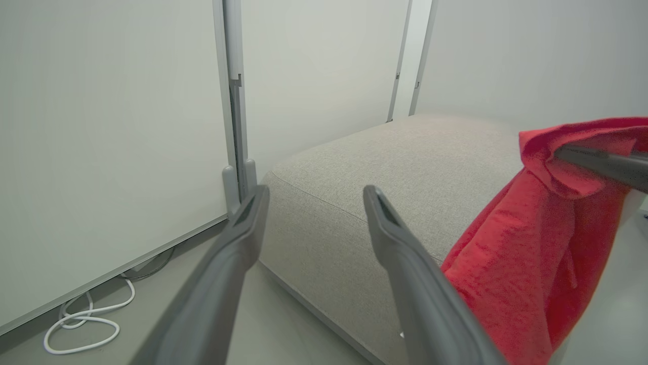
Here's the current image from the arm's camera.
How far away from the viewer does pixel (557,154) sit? Around 0.172 metres.
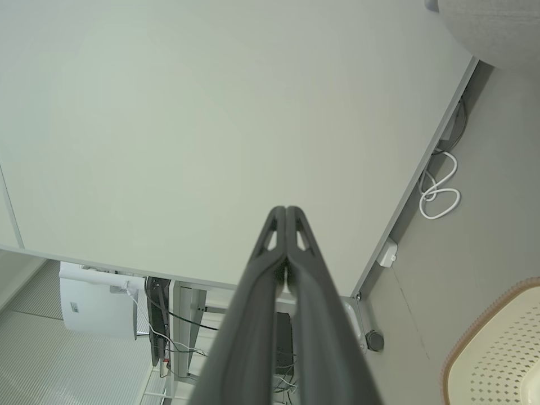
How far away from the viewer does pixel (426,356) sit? Around 0.681 metres.
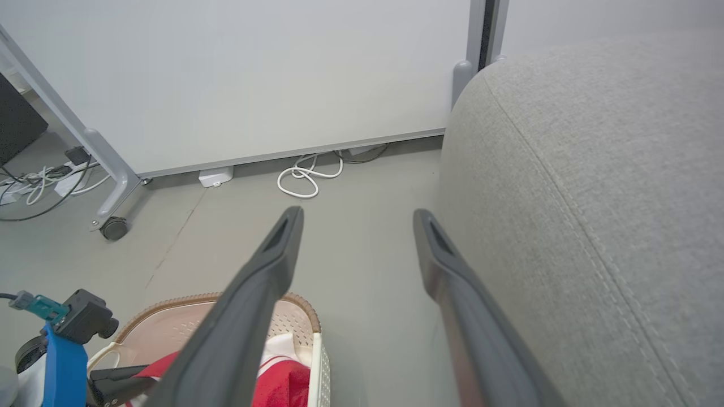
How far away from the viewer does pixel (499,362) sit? Around 0.055 metres.
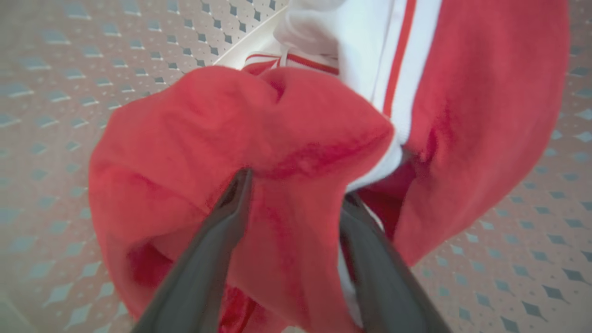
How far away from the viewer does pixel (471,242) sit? Around 0.143 metres.
